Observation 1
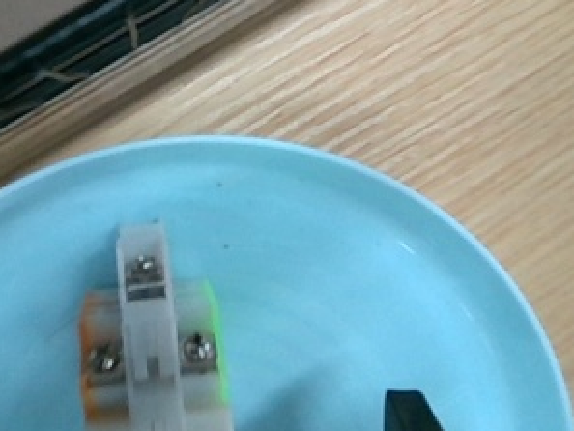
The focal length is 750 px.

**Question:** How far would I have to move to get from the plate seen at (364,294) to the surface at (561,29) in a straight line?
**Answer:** About 87 millimetres

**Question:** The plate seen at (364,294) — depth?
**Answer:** About 193 millimetres

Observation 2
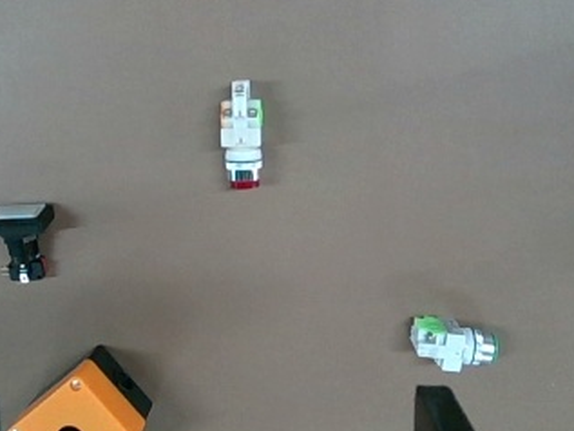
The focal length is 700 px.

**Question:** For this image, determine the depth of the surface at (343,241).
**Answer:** About 570 millimetres

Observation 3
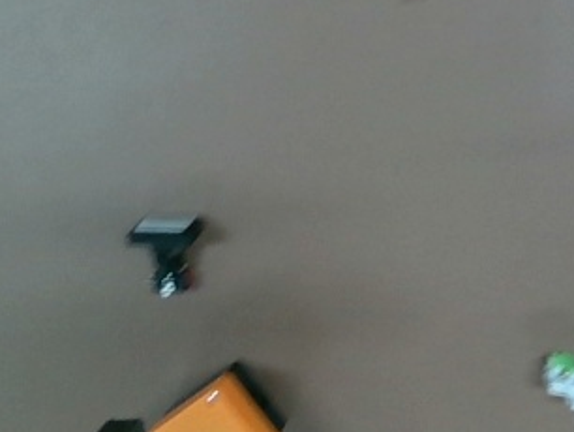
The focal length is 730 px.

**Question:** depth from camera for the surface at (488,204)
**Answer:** About 567 millimetres

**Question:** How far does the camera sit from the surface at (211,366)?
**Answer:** About 646 millimetres

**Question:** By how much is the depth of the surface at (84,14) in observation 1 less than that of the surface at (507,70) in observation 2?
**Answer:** 444 millimetres

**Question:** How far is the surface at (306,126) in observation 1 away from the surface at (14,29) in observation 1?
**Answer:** About 188 millimetres

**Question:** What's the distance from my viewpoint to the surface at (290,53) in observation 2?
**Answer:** About 539 millimetres

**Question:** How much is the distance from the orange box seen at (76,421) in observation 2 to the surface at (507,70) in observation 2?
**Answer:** About 423 millimetres

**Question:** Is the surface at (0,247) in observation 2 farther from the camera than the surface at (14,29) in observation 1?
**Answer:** Yes

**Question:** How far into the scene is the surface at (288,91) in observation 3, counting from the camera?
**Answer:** About 587 millimetres

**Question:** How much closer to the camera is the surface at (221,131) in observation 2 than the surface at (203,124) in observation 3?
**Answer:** 84 millimetres

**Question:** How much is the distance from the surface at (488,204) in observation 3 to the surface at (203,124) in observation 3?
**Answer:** About 240 millimetres

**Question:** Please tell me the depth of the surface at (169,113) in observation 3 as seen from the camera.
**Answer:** About 612 millimetres

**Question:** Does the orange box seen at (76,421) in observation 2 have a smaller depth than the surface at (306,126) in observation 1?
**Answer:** No

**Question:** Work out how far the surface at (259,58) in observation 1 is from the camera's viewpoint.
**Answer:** About 184 millimetres

